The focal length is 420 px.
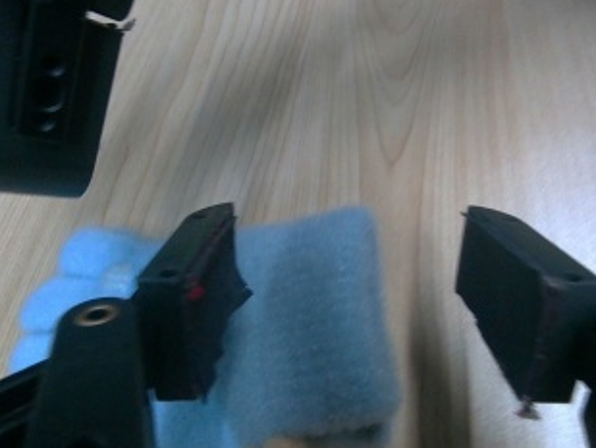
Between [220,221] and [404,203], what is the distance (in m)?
0.079

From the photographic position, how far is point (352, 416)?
11.6 cm

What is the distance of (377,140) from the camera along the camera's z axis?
168mm

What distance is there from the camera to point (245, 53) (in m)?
0.219

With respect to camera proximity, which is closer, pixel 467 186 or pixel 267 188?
pixel 467 186

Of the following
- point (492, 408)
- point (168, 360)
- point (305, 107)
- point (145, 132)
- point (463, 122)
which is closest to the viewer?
point (168, 360)

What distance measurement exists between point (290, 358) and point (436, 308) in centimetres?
4.8

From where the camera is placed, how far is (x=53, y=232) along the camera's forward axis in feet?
0.636

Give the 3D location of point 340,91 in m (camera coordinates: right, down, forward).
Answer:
(0.019, -0.059, 0.187)

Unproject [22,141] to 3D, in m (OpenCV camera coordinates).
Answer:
(-0.055, -0.017, 0.085)

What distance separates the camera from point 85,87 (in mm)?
81

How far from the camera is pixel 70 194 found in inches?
3.24

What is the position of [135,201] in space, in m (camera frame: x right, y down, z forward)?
(-0.072, -0.010, 0.189)

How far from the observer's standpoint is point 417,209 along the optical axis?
14.8 cm

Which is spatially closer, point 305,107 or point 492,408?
point 492,408

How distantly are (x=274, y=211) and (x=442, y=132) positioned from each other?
0.072 m

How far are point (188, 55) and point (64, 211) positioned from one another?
0.346 feet

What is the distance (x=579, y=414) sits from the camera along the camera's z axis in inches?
3.98

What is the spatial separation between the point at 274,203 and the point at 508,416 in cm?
10.5

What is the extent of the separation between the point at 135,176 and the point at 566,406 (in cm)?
18.4

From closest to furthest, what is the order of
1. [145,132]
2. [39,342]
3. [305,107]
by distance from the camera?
[39,342]
[305,107]
[145,132]

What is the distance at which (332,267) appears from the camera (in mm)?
135

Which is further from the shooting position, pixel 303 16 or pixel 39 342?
pixel 303 16
